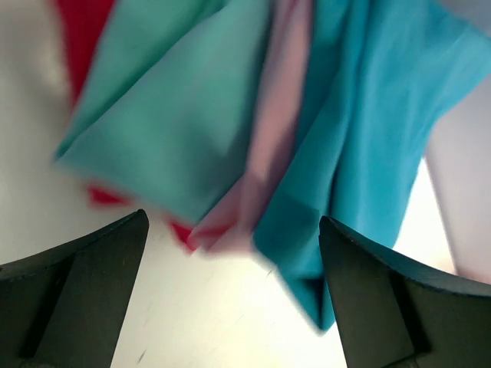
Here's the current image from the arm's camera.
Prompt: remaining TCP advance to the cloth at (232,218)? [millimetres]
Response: 15 millimetres

